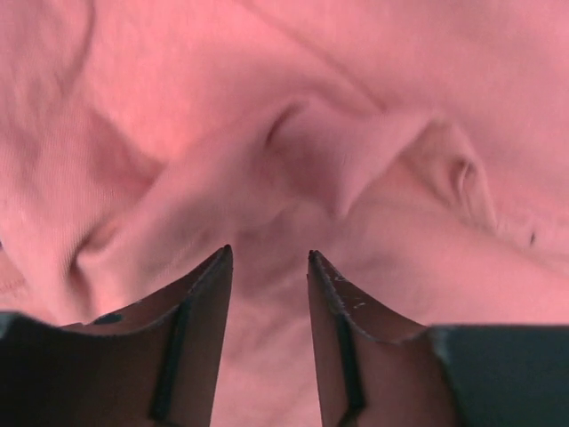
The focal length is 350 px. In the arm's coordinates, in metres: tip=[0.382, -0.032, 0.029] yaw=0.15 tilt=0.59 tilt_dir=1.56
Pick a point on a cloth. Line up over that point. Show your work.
Cloth: at (386, 135)
Spot straight below the gripper: (267, 242)
Error right in the picture ≈ 0.039 m
Error up in the picture ≈ 0.053 m
Picture right, in the arm's axes = (cos(yaw), sin(yaw)) = (cos(0.15), sin(0.15)) = (0.989, 0.149)
Picture up, in the arm's axes = (-sin(yaw), cos(yaw)) = (-0.149, 0.989)
Move = error right × picture right + error up × picture up = 0.039 × (0.989, 0.149) + 0.053 × (-0.149, 0.989) = (0.031, 0.058) m
Goal = tip + move = (0.382, -0.032) + (0.031, 0.058) = (0.413, 0.026) m
Distance to move = √(0.031² + 0.058²) = 0.066 m
Already lined up (within 0.02 m)? 0.066 ≥ 0.02, so no
